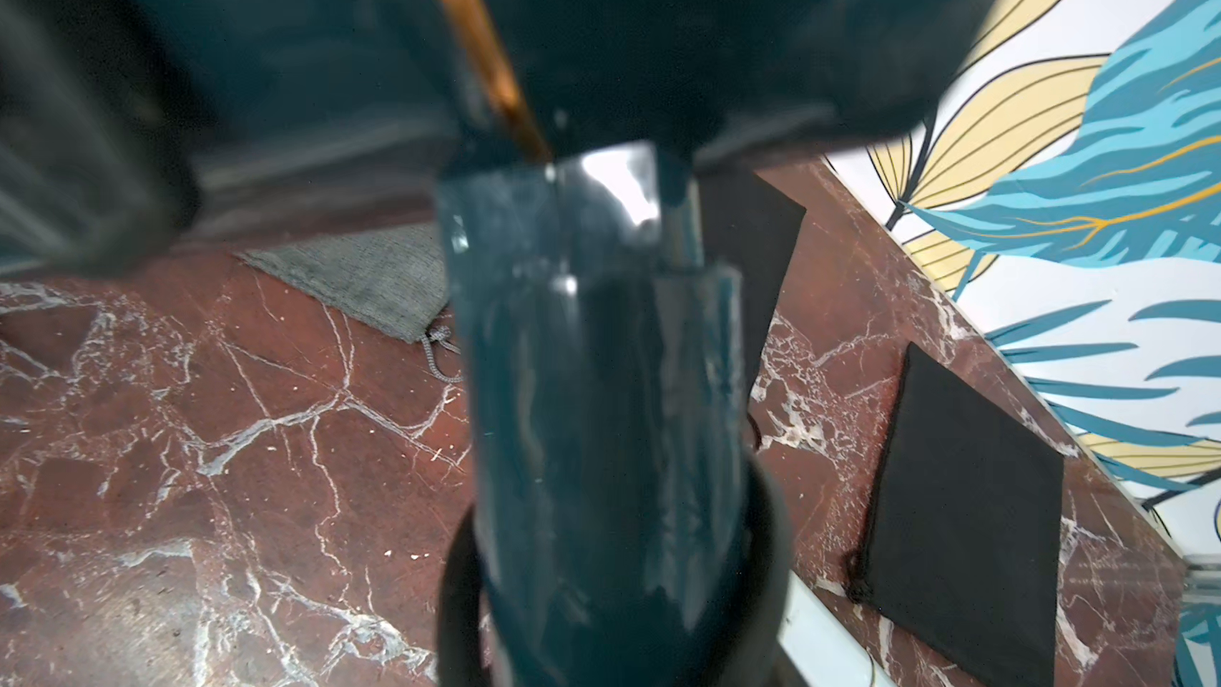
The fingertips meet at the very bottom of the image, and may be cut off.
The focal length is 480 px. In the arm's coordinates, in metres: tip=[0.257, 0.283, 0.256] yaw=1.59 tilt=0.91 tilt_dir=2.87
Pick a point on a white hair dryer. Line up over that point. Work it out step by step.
White hair dryer: at (847, 670)
Going straight down, the gripper lands at: (503, 611)
Error right in the picture: about 0.206 m
Error up in the picture: about -0.029 m
Picture right, in the arm's axes = (cos(yaw), sin(yaw)) = (cos(1.59), sin(1.59)) = (-0.019, 1.000)
Picture up, in the arm's axes = (-sin(yaw), cos(yaw)) = (-1.000, -0.019)
Move = error right * picture right + error up * picture up = 0.206 * (-0.019, 1.000) + (-0.029) * (-1.000, -0.019) = (0.025, 0.207) m
New position = tip + move = (0.257, 0.283) + (0.025, 0.207) = (0.282, 0.490) m
Distance to move = sqrt(0.025^2 + 0.207^2) = 0.209 m
Lined up before moving (within 0.02 m)? 0.209 >= 0.02, so no
